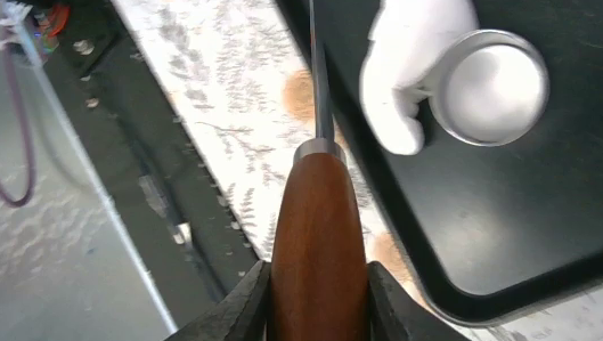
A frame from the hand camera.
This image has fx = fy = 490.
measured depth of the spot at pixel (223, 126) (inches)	17.4
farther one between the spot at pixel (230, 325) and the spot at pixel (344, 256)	spot at pixel (344, 256)
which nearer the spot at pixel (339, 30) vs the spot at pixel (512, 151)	spot at pixel (512, 151)
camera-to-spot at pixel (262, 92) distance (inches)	16.6
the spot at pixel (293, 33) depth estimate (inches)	15.1
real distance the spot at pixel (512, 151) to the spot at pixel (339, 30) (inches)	6.2
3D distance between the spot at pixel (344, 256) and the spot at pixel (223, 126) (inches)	12.9
